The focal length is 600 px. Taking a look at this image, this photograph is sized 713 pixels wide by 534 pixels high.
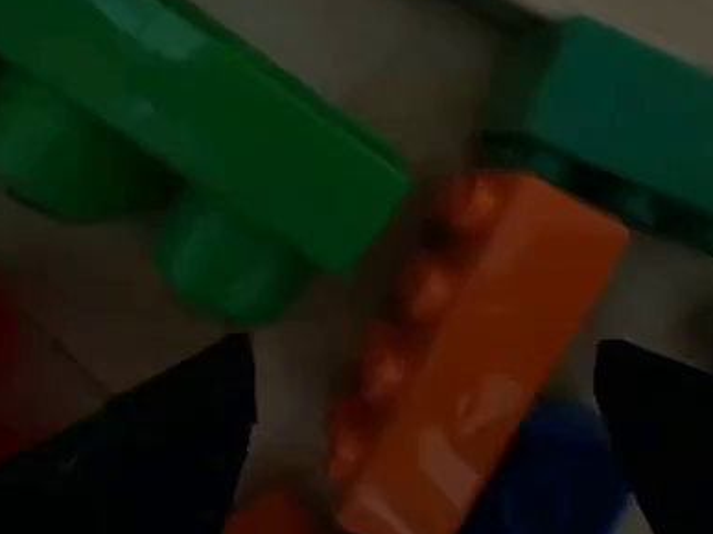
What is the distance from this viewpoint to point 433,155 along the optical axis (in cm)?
11.8

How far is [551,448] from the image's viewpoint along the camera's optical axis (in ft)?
0.351

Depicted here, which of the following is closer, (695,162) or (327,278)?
(695,162)

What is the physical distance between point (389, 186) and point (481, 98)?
0.130 ft

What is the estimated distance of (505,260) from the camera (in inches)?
3.54

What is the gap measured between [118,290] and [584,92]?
3.68 inches

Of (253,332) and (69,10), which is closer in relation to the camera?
(69,10)

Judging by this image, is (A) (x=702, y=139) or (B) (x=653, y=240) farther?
(B) (x=653, y=240)

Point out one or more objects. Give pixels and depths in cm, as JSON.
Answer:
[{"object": "orange brick", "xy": [474, 354], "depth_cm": 9.3}]

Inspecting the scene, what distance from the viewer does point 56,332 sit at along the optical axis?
0.401 ft

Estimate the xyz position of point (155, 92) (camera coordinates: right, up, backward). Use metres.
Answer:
(-0.027, 0.024, -0.082)

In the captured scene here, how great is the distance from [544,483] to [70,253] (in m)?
0.100

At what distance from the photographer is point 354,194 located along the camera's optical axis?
0.088 metres

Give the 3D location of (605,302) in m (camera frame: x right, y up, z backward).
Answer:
(0.054, -0.008, -0.128)

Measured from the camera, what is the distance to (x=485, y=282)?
91 mm

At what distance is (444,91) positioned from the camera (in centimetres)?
11.6

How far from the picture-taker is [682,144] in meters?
0.090
